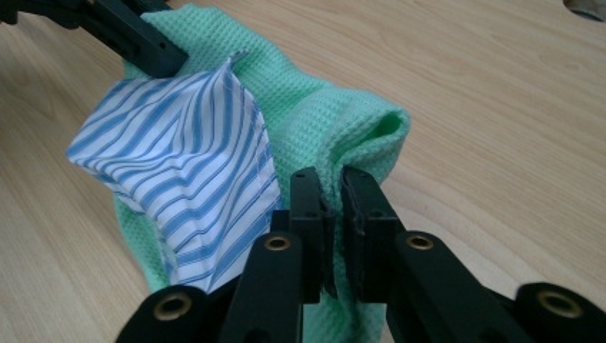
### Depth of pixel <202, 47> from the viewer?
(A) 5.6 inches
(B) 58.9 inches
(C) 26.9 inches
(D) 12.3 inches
A

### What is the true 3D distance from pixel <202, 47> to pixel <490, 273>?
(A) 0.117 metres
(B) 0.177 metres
B

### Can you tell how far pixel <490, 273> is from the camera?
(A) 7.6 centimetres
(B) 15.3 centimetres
B

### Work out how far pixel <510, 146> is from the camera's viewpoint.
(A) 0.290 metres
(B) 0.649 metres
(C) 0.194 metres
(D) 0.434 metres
C

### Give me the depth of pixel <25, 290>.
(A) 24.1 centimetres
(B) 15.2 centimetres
B

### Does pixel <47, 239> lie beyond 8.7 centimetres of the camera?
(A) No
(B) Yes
B

